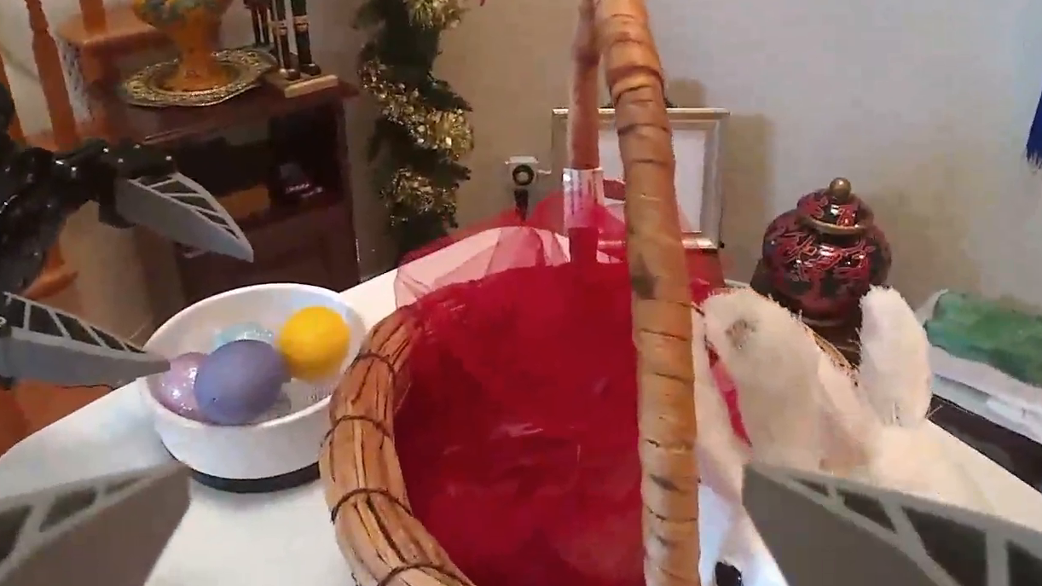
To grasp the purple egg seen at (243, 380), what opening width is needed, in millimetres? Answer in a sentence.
In reality, the purple egg seen at (243, 380) is 47 mm wide.
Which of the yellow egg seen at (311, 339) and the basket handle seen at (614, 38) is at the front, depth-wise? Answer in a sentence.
Between the yellow egg seen at (311, 339) and the basket handle seen at (614, 38), the one closer to the camera is the basket handle.
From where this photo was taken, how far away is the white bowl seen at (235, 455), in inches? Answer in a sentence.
Relative to the camera, the white bowl seen at (235, 455) sits at a depth of 16.9 in.
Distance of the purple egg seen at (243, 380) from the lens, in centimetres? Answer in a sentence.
The purple egg seen at (243, 380) has a depth from the camera of 41.4 cm.
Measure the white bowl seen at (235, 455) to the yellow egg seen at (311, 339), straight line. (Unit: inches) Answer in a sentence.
The estimated distance from the yellow egg seen at (311, 339) to the white bowl seen at (235, 455) is 2.9 in.
